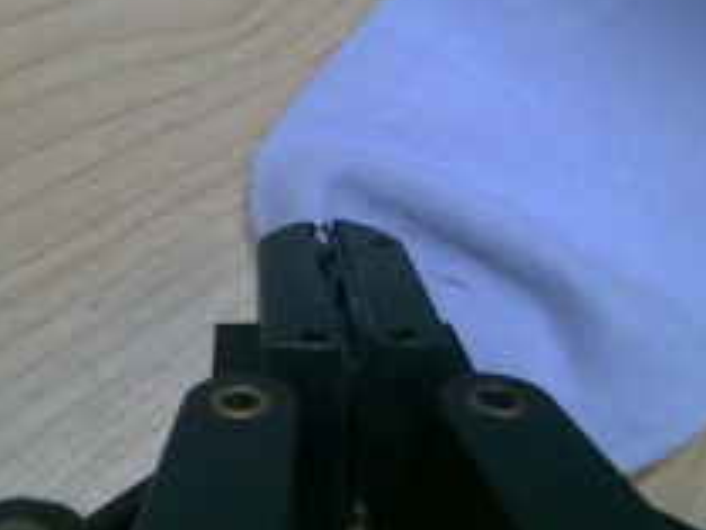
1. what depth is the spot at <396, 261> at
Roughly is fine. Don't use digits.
nine centimetres
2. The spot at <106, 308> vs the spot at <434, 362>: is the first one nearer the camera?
no
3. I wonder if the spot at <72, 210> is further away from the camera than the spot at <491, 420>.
yes
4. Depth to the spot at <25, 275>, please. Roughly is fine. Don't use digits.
eleven centimetres
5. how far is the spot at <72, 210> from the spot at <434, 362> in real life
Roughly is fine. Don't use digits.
seven centimetres
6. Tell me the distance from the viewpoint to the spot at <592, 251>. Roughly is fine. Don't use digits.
eleven centimetres
